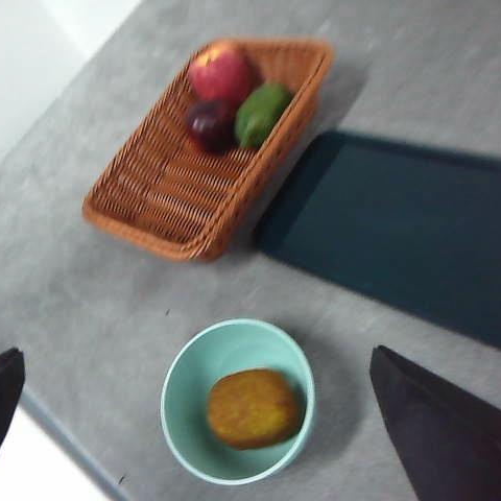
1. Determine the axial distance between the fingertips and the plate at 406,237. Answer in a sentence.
The approach depth from the fingertips to the plate at 406,237 is about 11.0 in.
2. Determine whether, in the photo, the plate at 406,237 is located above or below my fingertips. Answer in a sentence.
The plate at 406,237 appears above the fingertips in the photo.
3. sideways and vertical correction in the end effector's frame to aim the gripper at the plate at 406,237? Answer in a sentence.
The alignment correction needed for the plate at 406,237 in the end effector's frame is 7.1 in right and 2.6 in down.
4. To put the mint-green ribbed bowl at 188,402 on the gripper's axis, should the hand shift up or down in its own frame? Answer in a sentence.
In gripper coordinates, the vertical direction toward the mint-green ribbed bowl at 188,402 is down.
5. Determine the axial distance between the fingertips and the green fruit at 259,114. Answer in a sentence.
The approach depth from the fingertips to the green fruit at 259,114 is about 15.9 in.
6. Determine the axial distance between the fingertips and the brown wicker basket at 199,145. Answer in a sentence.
The approach depth from the fingertips to the brown wicker basket at 199,145 is about 17.3 in.
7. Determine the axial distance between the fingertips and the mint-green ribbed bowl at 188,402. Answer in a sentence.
The approach depth from the fingertips to the mint-green ribbed bowl at 188,402 is about 8.3 in.
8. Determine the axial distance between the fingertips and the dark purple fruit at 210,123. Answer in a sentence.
The approach depth from the fingertips to the dark purple fruit at 210,123 is about 16.6 in.
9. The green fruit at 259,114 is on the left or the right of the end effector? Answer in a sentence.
To reach the green fruit at 259,114, the hand has to go right.
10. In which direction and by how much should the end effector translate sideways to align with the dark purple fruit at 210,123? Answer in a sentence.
Seen from the wrist camera, the dark purple fruit at 210,123 is offset from the fingertips by 0.6 in right.
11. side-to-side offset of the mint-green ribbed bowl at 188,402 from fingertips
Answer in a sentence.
The arm's lateral step to align the jaws with the mint-green ribbed bowl at 188,402 is 0.3 in left.
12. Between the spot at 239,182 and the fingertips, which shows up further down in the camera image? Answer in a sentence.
The fingertips are further down in the camera image.
